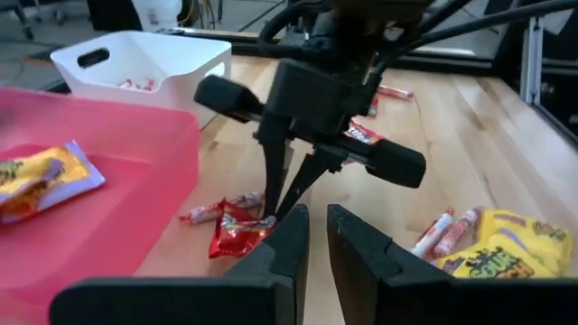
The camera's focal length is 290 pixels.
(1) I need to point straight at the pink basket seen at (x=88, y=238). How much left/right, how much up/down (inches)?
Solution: Left by 4.9in and down by 1.6in.
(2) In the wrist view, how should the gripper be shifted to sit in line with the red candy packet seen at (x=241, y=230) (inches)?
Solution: Left by 1.9in and down by 2.5in.
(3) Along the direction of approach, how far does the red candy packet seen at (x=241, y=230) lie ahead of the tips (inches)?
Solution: Around 3.6in.
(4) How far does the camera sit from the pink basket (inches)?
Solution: Around 6.4in.
